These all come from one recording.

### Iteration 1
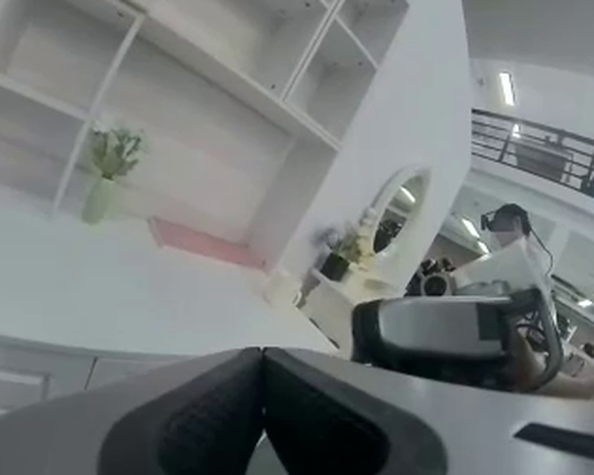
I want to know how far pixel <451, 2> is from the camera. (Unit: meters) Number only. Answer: 1.30
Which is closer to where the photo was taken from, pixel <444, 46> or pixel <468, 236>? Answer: pixel <444, 46>
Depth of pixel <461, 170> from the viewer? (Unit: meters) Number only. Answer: 2.21
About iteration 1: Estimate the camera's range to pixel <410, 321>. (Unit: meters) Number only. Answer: 0.12

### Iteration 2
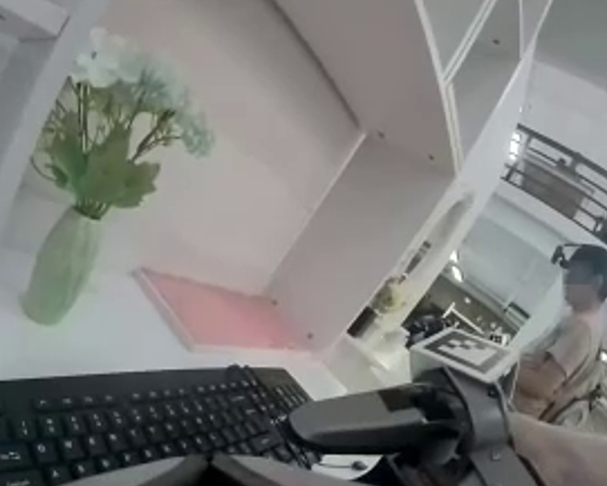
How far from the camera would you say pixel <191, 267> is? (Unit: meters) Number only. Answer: 0.62
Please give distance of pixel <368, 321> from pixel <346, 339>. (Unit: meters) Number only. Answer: 0.12
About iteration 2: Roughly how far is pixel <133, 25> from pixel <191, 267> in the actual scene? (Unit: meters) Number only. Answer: 0.42
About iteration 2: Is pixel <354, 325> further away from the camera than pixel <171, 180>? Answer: Yes
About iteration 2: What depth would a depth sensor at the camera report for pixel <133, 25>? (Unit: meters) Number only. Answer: 0.35
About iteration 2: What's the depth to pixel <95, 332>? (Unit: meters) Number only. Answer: 0.32
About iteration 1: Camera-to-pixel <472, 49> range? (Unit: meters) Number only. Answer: 3.82
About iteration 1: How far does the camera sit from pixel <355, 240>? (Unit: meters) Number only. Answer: 1.47
